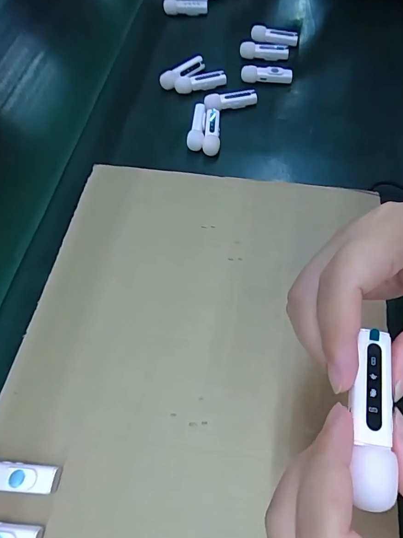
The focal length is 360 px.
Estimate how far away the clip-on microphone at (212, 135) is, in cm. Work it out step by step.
Opposite edges: (214, 108), (210, 156)
Physical size parallel to the image plane ≈ 5.7 cm
Size in the image = √((214 - 210)² + (156 - 108)²) = 48 px
Distance = focal length · physical size / size in the image = 360 · 5.7 / 48 = 42.8 cm
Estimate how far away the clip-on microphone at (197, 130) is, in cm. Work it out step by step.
Opposite edges: (201, 103), (192, 151)
Physical size parallel to the image plane ≈ 5.8 cm
Size in the image = √((201 - 192)² + (151 - 103)²) = 49 px
Distance = focal length · physical size / size in the image = 360 · 5.8 / 49 = 42.6 cm
